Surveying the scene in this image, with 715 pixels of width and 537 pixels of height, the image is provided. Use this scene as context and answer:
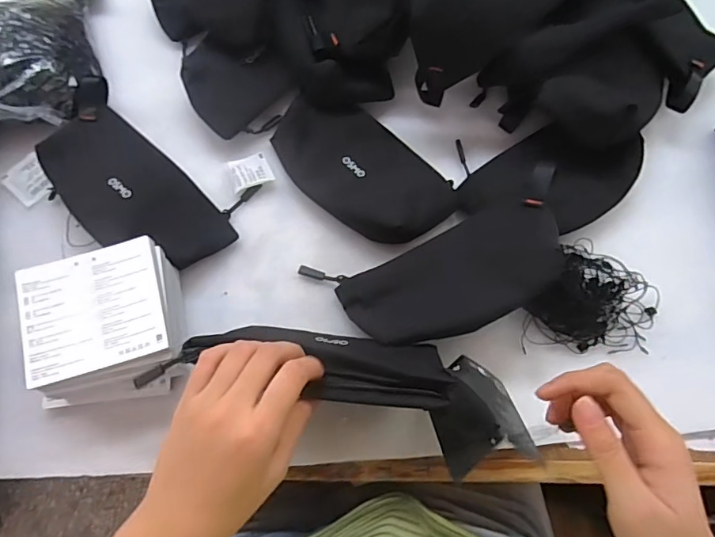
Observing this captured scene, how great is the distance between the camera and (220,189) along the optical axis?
47.7cm

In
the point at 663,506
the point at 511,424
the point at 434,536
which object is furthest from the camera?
the point at 434,536

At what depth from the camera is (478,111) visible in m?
0.51

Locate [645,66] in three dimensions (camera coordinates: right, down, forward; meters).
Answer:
(0.282, -0.199, 0.483)

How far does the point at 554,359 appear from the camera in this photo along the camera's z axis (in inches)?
17.37

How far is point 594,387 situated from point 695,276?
0.841ft

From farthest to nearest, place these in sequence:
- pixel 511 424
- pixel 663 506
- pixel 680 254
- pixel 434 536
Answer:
pixel 680 254, pixel 434 536, pixel 511 424, pixel 663 506

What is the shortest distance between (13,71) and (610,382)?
0.54 metres

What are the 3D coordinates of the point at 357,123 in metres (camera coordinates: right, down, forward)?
(0.000, -0.143, 0.483)

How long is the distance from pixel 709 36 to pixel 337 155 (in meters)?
0.41

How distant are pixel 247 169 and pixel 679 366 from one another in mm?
433

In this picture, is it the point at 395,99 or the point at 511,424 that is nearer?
the point at 511,424

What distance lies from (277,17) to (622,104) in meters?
0.32

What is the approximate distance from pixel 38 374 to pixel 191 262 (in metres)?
0.14

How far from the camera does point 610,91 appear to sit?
436 mm

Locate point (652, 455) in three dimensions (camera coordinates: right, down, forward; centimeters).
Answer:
(15.9, 10.0, 27.7)

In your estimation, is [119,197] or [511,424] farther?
[119,197]

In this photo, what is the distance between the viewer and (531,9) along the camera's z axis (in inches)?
16.23

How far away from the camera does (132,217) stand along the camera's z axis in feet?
1.43

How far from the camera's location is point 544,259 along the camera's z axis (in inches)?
15.56

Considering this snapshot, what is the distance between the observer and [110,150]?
1.459ft

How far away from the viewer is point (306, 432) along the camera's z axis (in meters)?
0.42
